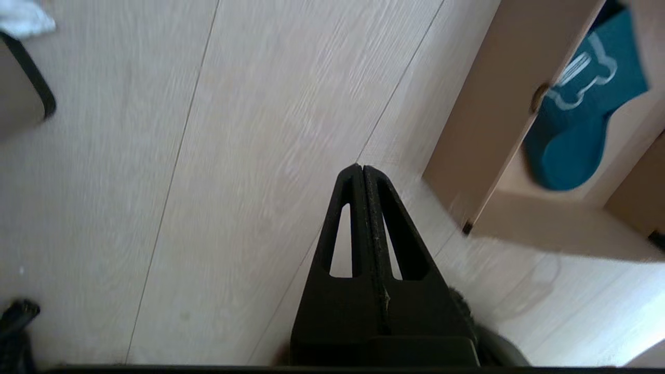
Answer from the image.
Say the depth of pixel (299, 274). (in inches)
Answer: Maybe 18.3 in.
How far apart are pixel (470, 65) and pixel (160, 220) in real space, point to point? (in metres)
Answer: I'd say 0.379 m.
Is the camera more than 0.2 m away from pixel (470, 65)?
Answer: yes
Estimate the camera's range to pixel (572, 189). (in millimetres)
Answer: About 439 mm.
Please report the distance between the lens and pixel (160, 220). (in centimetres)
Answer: About 38.0 cm.
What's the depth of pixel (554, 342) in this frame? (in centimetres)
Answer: The depth is 68.8 cm.
